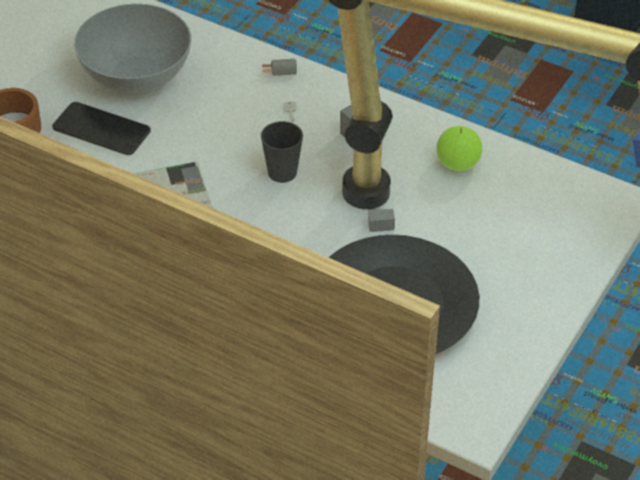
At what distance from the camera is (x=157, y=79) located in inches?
107.58

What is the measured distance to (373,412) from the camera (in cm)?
185.4

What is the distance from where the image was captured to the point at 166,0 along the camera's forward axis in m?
4.080

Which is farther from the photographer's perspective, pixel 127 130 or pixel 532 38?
pixel 127 130

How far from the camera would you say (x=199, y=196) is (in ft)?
8.591

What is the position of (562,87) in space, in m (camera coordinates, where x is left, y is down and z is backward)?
(-0.559, -0.352, -3.870)

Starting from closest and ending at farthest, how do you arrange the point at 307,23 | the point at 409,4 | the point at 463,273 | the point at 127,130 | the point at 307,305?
the point at 307,305
the point at 409,4
the point at 463,273
the point at 127,130
the point at 307,23

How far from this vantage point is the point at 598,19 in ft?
12.868

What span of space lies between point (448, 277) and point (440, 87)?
1.424 m

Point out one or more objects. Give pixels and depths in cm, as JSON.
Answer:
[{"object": "phone", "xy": [101, 128], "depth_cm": 272.8}, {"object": "charger", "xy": [281, 67], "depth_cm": 281.7}]

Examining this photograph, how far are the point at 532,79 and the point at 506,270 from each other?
143.7cm

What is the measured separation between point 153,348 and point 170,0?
7.209 ft

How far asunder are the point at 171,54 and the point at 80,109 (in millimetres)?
192

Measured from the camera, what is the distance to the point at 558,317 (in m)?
2.466

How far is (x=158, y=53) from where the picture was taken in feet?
9.370

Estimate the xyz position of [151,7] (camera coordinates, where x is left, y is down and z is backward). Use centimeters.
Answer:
(28.5, -39.4, -284.4)

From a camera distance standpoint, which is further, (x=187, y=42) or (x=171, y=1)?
(x=171, y=1)

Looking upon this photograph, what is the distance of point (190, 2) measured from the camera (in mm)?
4075
